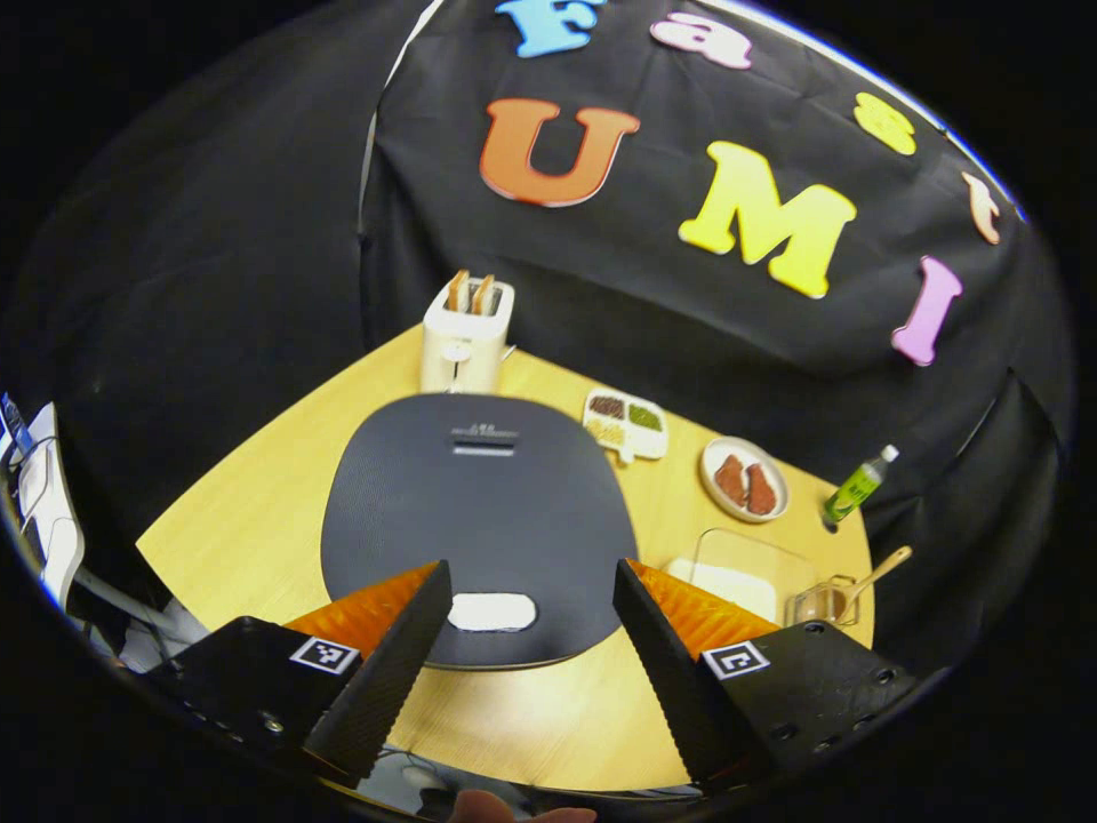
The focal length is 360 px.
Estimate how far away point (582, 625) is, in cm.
17.8
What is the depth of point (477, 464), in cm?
26.7
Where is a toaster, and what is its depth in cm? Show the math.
Position in the image: (465, 332)
Edge pixels: (424, 334), (506, 338)
Apparent size = sqrt((506 - 424)**2 + (338 - 334)**2) = 82 px
Real size ~ 11.8 cm
Depth = focal length * real size / apparent size = 360 * 11.8 / 82 = 51.8 cm
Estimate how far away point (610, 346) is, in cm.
81.3
